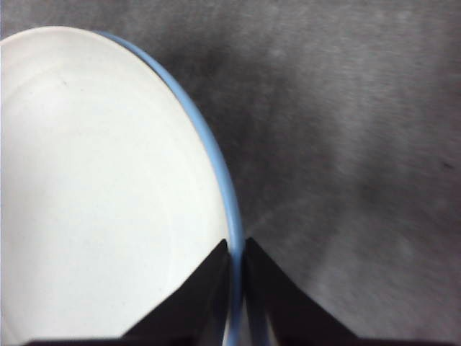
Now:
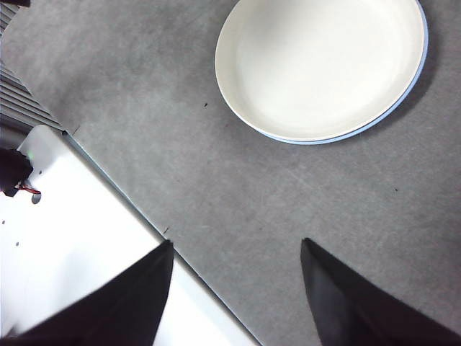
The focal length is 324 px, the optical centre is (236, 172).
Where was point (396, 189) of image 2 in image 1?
out of view
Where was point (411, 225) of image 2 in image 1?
out of view
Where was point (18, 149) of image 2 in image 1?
out of view
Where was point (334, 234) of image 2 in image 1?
out of view
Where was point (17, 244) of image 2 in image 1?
out of view
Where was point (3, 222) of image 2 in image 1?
out of view
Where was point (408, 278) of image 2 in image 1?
out of view
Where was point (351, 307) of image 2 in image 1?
on the gripper
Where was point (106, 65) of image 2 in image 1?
out of view
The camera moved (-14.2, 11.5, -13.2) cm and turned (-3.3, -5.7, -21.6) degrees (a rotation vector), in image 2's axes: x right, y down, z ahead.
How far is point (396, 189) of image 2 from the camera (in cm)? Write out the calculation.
In image 1: out of view, so can't triangulate
Depth ≈ 29.4 cm
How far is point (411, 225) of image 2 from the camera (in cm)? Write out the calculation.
In image 1: out of view, so can't triangulate
Depth ≈ 28.1 cm
